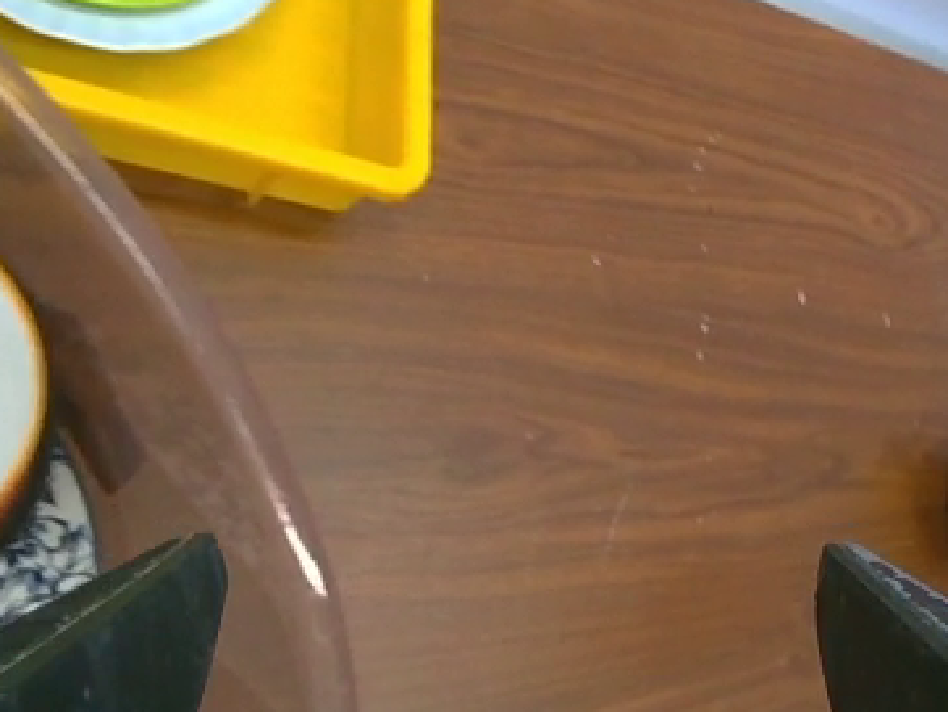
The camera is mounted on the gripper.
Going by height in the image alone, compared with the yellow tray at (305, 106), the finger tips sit lower.
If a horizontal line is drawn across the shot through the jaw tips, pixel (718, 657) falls below it.
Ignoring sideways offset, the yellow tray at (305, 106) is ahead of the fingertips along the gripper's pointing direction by 0.35 m.
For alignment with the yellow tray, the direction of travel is left.
